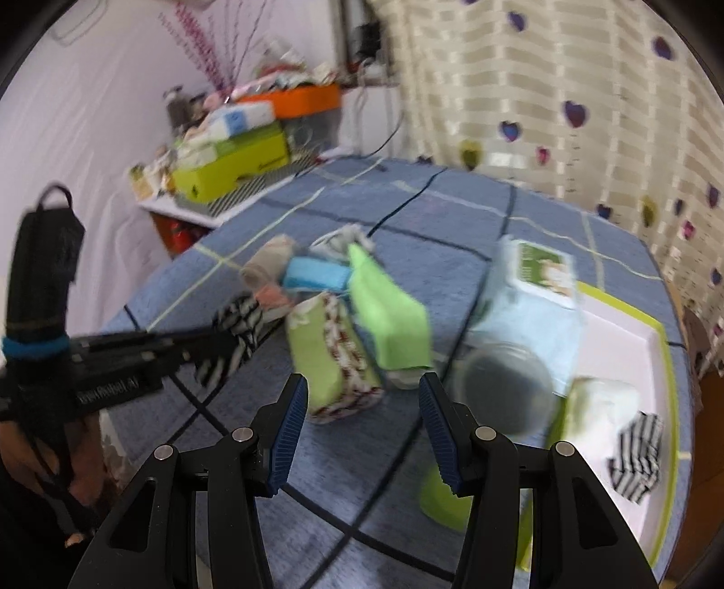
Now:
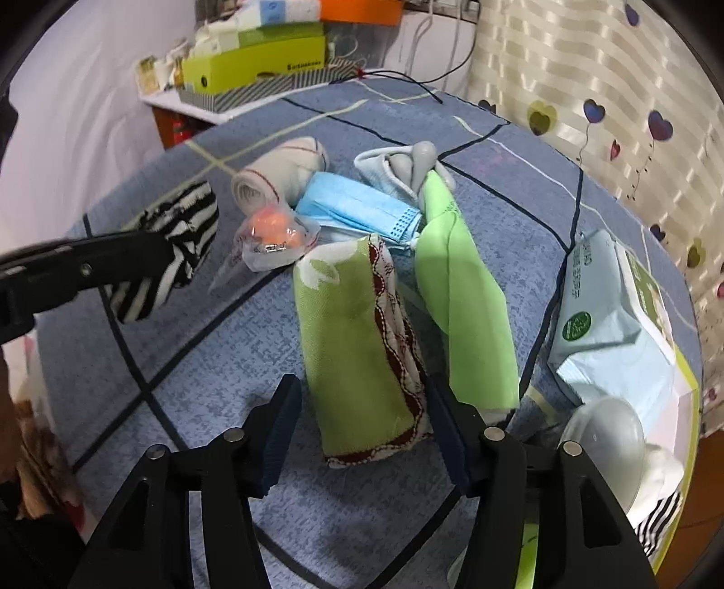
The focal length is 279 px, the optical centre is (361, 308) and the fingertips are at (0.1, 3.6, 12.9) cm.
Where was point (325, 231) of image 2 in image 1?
[301, 294]
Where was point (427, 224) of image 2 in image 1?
[353, 276]
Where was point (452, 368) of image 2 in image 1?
[377, 351]
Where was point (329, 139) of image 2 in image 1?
[299, 229]
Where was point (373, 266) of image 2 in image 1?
[327, 307]
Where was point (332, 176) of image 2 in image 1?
[300, 259]
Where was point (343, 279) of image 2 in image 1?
[310, 320]
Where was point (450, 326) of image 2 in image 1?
[375, 331]
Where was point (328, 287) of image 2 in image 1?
[302, 326]
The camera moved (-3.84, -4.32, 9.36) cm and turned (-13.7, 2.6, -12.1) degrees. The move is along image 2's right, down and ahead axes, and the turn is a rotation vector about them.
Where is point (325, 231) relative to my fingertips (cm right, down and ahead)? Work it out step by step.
In image 1: (301, 294)
Lens distortion: small
Corrected for the turn = (301, 294) rotated by (13.7, -2.6, 12.1) degrees = (296, 210)
Parallax in x = 296 - 325 = -29 px
Pixels from centre = 296 - 361 = -65 px
Depth = (focal length * move right - pixels from centre * move ahead) / parallax = (279 * (-3.84) - (-65) * 9.36) / (-29) = (-1071.36 - (-608.4)) / (-29) = -462.96 / (-29) = 16.0 cm
Right of the camera = (x - centre x) * depth / focal length = (325 - 361) * 16.0 / 279 = -2.1 cm
Down from the camera = (y - centre y) * depth / focal length = (231 - 308) * 16.0 / 279 = -4.4 cm
Offset = (right, down, depth) - fingertips = (-2.1, -4.4, 16.0) - (0.1, 3.6, 12.9) = (-2.2, -8.0, 3.1) cm
If I closed now, would that point be between the fingertips? no
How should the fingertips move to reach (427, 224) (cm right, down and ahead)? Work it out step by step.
In image 1: (353, 276)
Lens distortion: small
Corrected for the turn = (353, 276) rotated by (13.7, -2.6, 12.1) degrees = (354, 203)
Parallax in x = 354 - 427 = -73 px
Pixels from centre = 354 - 361 = -7 px
Depth = (focal length * move right - pixels from centre * move ahead) / parallax = (279 * (-3.84) - (-7) * 9.36) / (-73) = (-1071.36 - (-65.52)) / (-73) = -1005.84 / (-73) = 13.8 cm
Right of the camera: about 3.5 cm
Down from the camera: about -4.3 cm
Offset = (right, down, depth) - fingertips = (3.5, -4.3, 13.8) - (0.1, 3.6, 12.9) = (3.4, -7.9, 0.9) cm
If I closed now, would that point be between the fingertips? no
